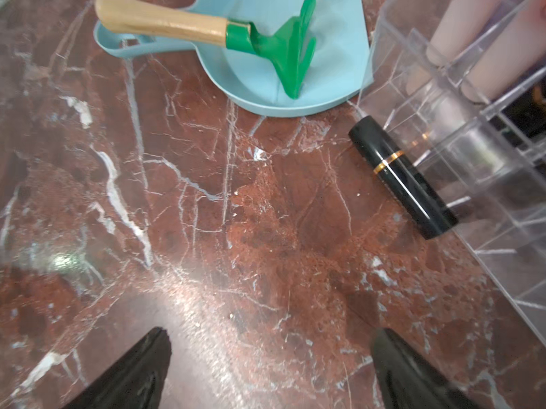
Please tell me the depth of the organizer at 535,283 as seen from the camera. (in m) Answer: About 0.131 m
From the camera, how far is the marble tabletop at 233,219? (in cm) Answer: About 17.2 cm
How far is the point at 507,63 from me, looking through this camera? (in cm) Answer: About 10.6 cm
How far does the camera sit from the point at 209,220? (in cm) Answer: About 17.5 cm
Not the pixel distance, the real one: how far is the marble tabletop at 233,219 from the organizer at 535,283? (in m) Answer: About 0.184 m
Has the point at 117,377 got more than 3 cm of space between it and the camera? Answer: Yes
